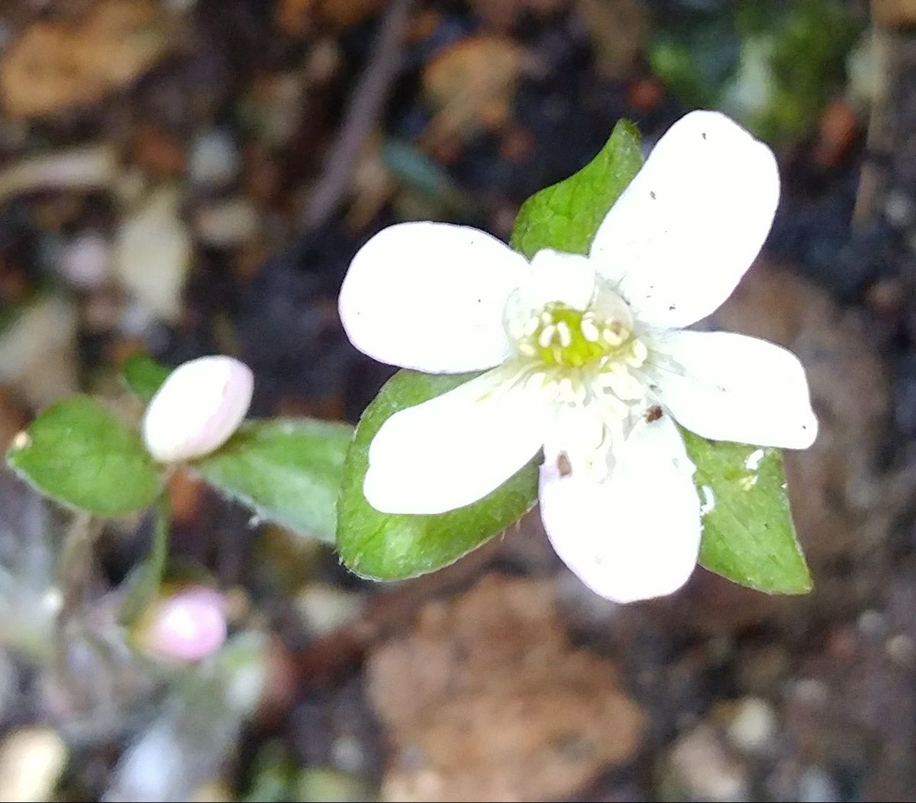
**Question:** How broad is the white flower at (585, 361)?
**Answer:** 1.8 centimetres

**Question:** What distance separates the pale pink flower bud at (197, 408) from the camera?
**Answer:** 6.7 centimetres

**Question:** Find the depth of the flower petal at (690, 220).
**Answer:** 5.8 centimetres

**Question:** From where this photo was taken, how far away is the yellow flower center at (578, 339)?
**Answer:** 6.1 centimetres

